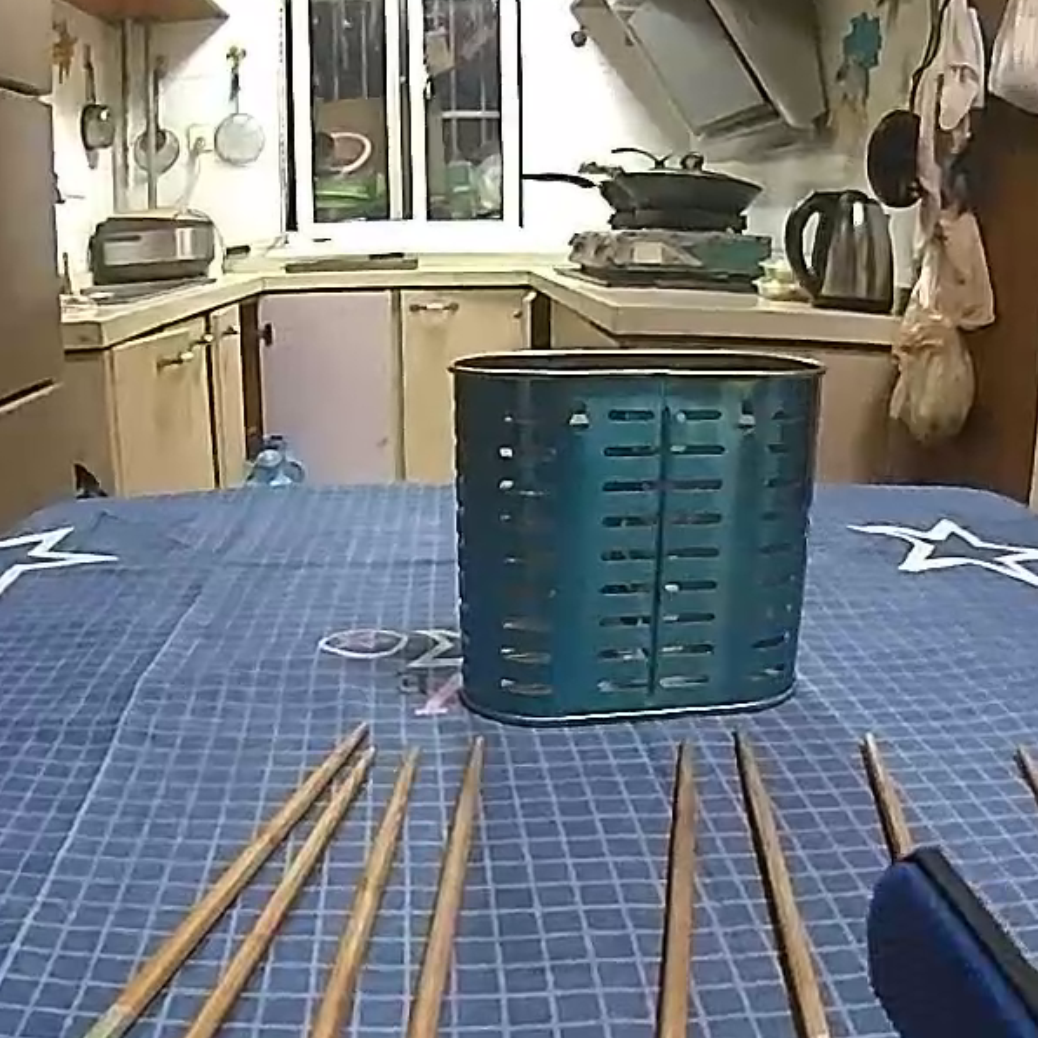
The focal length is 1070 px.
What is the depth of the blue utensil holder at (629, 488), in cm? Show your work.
Physical size ≈ 14.2 cm
Opposite edges: (458, 539), (808, 529)
Size in pixels = sqrt((808 - 458)^2 + (539 - 529)^2) = 350 px
Depth = focal length * physical size / size in pixels = 1070 * 14.2 / 350 = 43.4 cm
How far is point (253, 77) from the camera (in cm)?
318.5
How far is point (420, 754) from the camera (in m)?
0.403
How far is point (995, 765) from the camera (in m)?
0.370
